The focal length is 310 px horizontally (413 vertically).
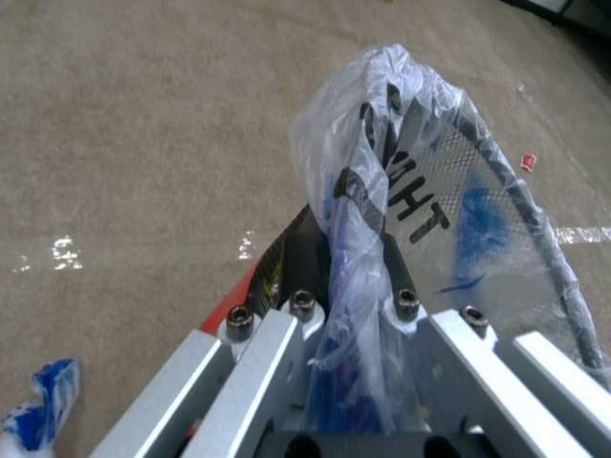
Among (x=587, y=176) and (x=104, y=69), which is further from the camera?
(x=587, y=176)

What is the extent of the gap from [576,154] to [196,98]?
4.651 ft

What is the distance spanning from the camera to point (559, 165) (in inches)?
43.76

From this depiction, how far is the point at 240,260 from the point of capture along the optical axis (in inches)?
20.29

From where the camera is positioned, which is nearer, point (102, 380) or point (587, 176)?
point (102, 380)

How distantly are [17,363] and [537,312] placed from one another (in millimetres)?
514

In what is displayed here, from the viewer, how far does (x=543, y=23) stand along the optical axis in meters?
2.047

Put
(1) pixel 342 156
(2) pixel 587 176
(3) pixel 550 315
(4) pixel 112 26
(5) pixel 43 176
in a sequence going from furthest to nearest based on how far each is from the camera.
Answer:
(2) pixel 587 176 > (4) pixel 112 26 > (5) pixel 43 176 > (3) pixel 550 315 > (1) pixel 342 156

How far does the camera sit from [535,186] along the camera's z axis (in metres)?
0.981

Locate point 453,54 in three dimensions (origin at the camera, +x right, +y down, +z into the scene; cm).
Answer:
(60.6, -53.4, 125.9)

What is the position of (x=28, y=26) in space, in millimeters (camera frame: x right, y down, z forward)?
(-535, -293, 592)

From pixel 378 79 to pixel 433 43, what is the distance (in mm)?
1321

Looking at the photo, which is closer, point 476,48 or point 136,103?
point 136,103

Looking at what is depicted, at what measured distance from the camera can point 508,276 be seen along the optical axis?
18.8cm

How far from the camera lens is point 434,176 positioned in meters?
0.188

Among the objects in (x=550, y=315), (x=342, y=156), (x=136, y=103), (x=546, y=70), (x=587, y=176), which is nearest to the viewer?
(x=342, y=156)

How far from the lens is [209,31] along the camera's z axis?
775 millimetres

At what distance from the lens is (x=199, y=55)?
72.2 cm

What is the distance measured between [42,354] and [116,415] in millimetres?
105

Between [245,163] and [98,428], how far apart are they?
39.5cm

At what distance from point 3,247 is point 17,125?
176 mm

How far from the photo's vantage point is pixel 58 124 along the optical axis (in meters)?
0.517

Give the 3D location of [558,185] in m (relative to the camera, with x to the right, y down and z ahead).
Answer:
(0.853, -0.108, 1.034)
